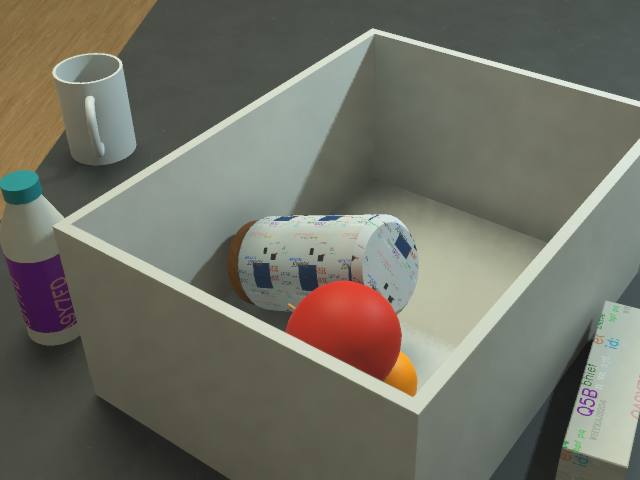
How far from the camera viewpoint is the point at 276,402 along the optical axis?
0.558 meters

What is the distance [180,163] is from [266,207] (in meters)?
0.137

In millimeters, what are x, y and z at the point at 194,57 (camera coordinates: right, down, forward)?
(-173, -251, 1222)

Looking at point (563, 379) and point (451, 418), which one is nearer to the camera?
point (451, 418)

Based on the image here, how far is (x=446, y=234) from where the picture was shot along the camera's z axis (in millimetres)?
879

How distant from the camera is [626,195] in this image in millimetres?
686

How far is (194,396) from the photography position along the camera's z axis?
62.1 cm

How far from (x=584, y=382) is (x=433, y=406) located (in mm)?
222

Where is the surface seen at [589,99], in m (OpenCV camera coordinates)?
(0.230, -0.120, 0.759)

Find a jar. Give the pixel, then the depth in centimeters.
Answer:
[321, 256], 68.8 centimeters

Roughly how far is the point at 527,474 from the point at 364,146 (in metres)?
0.399

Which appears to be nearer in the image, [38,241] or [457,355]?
[457,355]

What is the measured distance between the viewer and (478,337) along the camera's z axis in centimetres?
52.1

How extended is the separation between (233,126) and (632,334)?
14.27 inches

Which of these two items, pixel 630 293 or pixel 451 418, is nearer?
pixel 451 418

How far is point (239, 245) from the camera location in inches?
30.01

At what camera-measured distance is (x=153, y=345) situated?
2.033 ft

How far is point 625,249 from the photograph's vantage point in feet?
2.465
